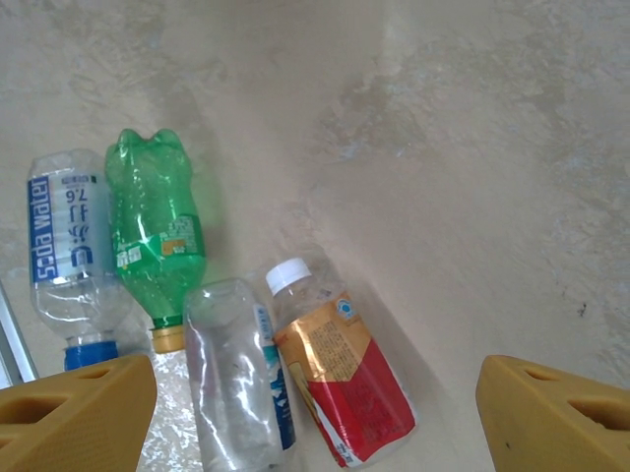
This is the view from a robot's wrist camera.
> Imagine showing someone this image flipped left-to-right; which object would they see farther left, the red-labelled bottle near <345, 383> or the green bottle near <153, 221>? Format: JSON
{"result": "the red-labelled bottle"}
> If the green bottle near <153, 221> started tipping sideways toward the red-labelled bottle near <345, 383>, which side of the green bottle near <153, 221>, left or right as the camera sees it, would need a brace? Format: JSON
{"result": "right"}
